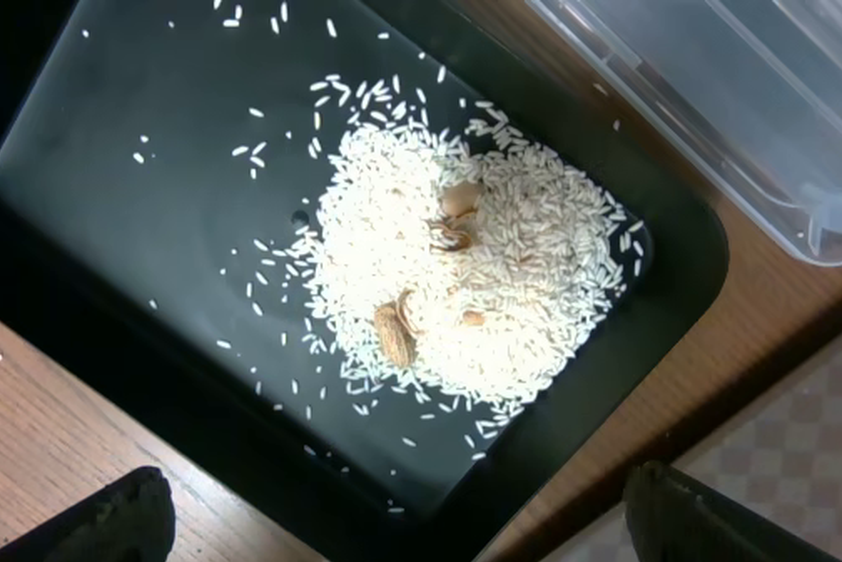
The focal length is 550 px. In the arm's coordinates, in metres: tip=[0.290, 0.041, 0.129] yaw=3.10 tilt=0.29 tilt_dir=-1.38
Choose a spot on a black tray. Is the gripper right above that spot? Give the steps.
Black tray: pixel (69, 233)
Where the gripper would land: (414, 328)
Offset right in the image ≈ -0.155 m
Offset up in the image ≈ 0.037 m
Image right, in the arm's axes = (cos(yaw), sin(yaw)) = (cos(3.10), sin(3.10)) = (-0.999, 0.042)
Image up, in the arm's axes = (-sin(yaw), cos(yaw)) = (-0.042, -0.999)
Move = offset right · image right + offset up · image up = -0.155 · (-0.999, 0.042) + 0.037 · (-0.042, -0.999) = (0.153, -0.043) m
Goal = tip + move = (0.290, 0.041) + (0.153, -0.043) = (0.443, -0.002) m
Distance to move = √(0.153² + (-0.043)²) = 0.159 m
Lined up (within 0.02 m)? 0.159 ≥ 0.02, so no
